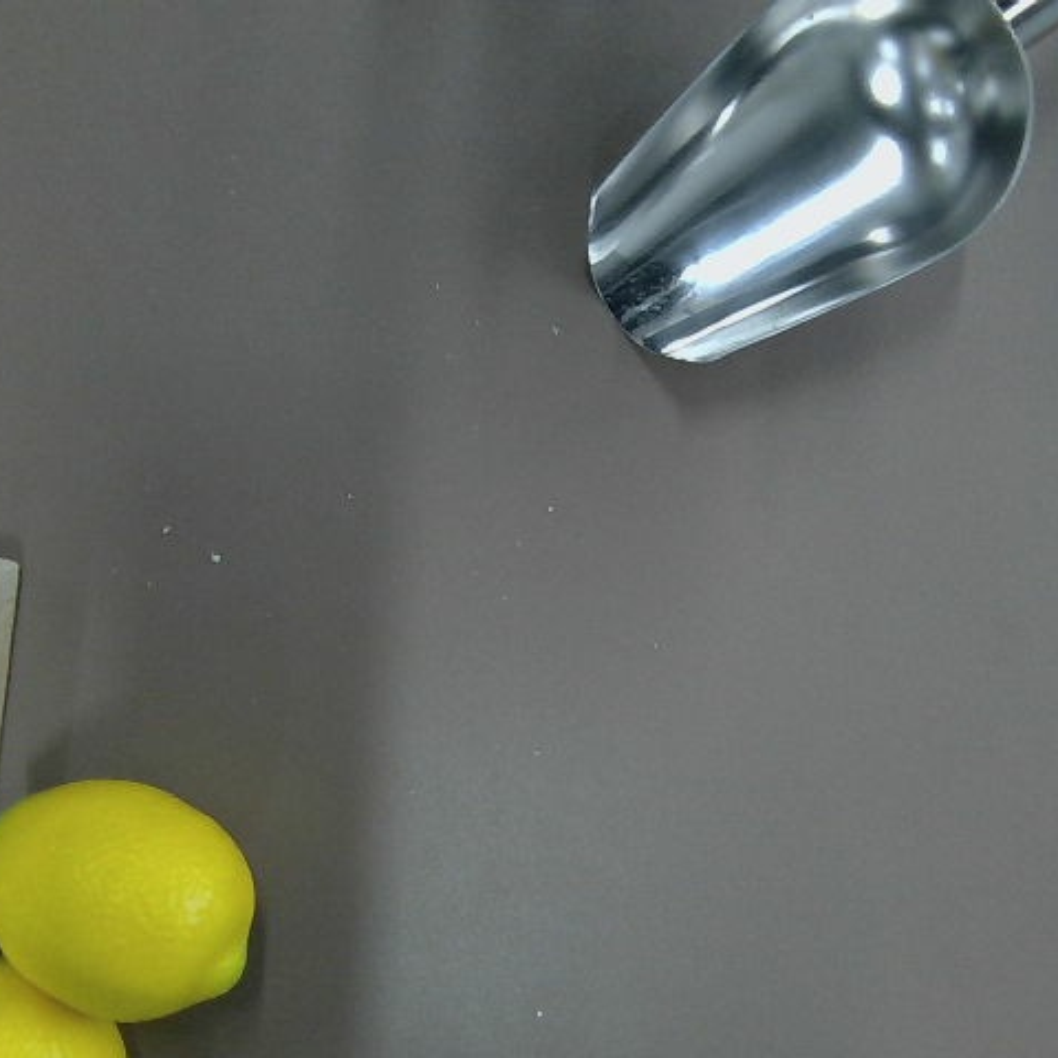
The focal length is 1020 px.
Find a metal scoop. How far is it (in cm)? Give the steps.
Location: (854, 137)
Edge pixels: (736, 42), (946, 253)
Apparent size = √((946 - 736)² + (253 - 42)²) = 298 px
Actual size ≈ 9.7 cm
Distance = focal length · actual size / apparent size = 1020 · 9.7 / 298 = 33.2 cm
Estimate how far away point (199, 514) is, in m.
0.358
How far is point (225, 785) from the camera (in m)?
0.360
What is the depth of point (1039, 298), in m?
0.364
